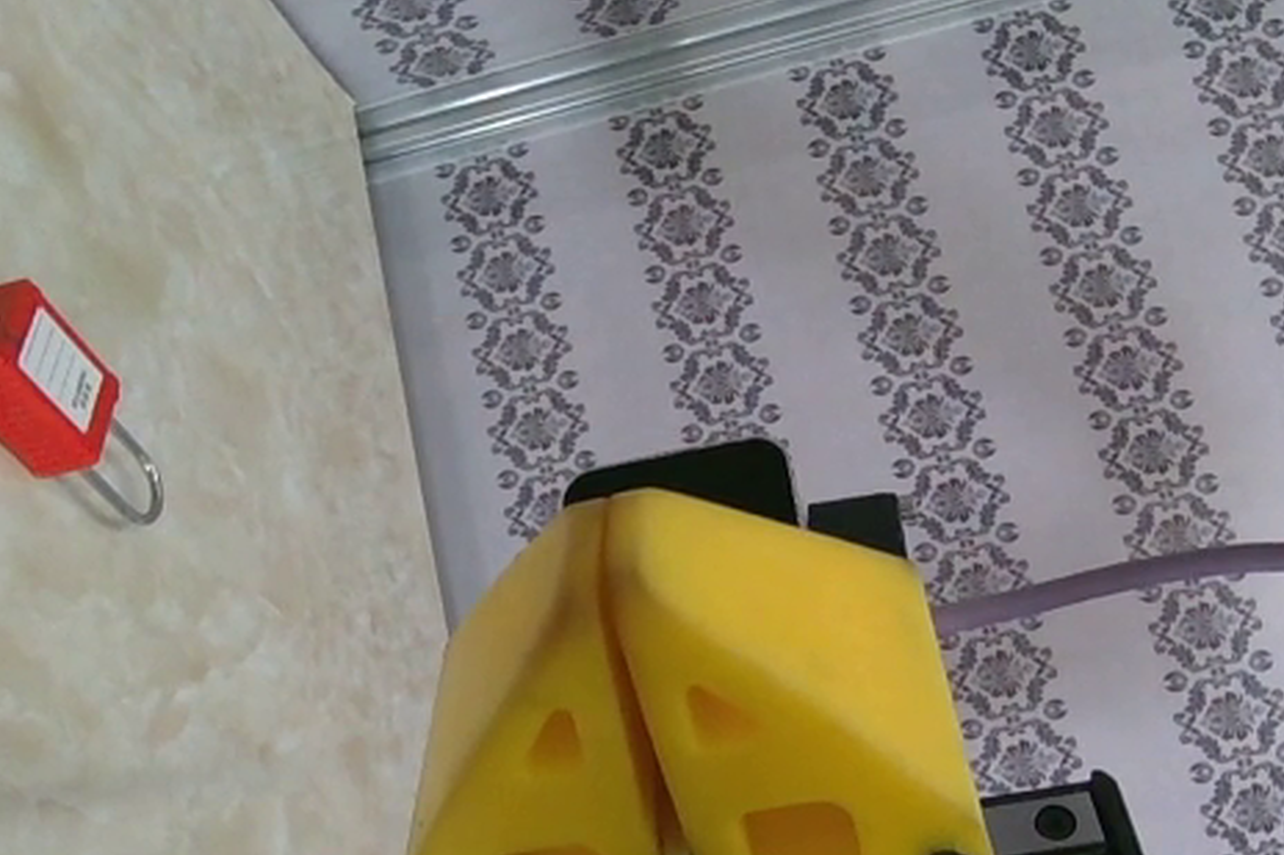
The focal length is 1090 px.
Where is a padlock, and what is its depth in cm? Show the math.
Pixel: (26, 377)
Opposite edges: (18, 455), (101, 366)
Apparent span = √((101 - 18)² + (455 - 366)²) = 122 px
Actual span ≈ 3.8 cm
Depth = focal length × actual span / apparent span = 1090 × 3.8 / 122 = 34.0 cm
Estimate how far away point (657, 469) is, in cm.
19.7
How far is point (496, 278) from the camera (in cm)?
78.4
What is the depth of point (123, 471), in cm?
38.1
